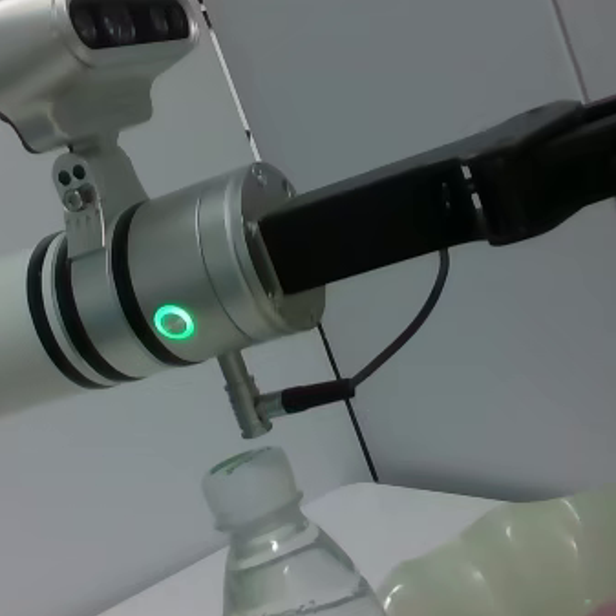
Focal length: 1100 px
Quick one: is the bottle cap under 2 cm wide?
no
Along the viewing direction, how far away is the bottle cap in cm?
38.2 cm
